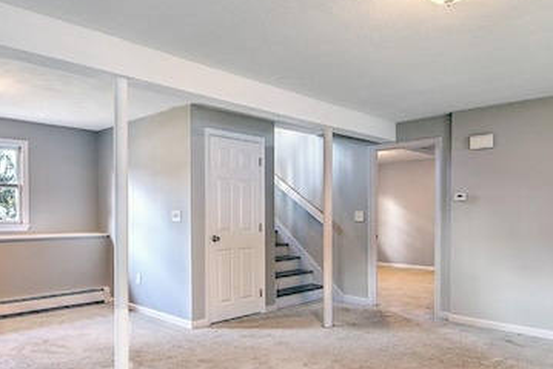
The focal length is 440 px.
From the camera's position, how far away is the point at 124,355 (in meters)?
2.86

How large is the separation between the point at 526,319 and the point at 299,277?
2.69 m

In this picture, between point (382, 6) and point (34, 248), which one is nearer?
point (382, 6)

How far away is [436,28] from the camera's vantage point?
302cm

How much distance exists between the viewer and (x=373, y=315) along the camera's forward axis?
5.26 meters

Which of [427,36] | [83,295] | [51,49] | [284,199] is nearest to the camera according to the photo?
[51,49]

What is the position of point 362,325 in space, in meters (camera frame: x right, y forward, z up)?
(0.93, 4.80, -1.57)

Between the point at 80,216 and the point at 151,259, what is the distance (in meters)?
1.81

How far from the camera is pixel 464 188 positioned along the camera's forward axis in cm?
518

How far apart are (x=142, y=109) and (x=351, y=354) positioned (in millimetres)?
3392

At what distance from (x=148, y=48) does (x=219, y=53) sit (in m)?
0.52

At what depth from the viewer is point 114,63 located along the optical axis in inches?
116

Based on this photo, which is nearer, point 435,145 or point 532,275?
point 532,275

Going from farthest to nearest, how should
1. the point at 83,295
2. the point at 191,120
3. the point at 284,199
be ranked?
the point at 284,199, the point at 83,295, the point at 191,120

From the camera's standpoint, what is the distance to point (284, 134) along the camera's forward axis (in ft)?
24.0

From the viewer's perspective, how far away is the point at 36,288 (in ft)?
17.2

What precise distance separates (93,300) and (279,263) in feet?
8.68

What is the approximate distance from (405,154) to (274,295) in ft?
16.5

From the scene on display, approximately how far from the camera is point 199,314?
4540 mm

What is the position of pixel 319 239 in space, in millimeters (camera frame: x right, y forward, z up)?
(601, 6423, -823)

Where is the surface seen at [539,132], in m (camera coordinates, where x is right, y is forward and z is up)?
(2.62, 4.75, 0.49)

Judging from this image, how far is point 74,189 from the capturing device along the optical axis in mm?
6015
